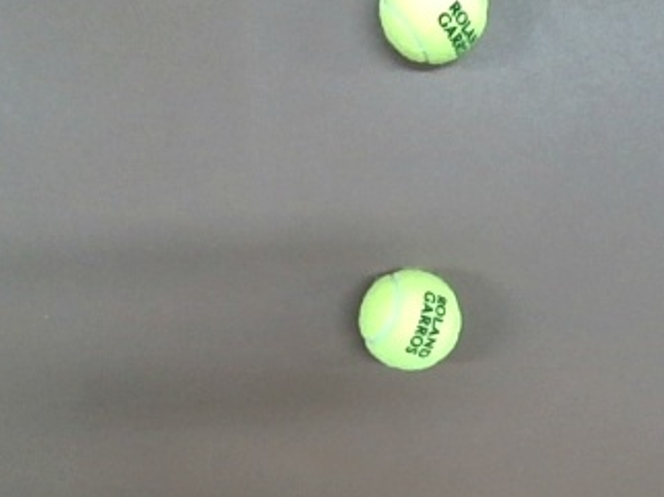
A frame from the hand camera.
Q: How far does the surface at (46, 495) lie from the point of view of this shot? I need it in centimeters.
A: Approximately 63.0 cm.
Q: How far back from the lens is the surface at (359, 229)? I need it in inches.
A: 22.4 in or so.
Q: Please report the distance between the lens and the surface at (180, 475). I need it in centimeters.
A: I'd estimate 61.4 cm.
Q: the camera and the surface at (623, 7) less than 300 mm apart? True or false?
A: false
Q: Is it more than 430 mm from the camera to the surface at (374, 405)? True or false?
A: true
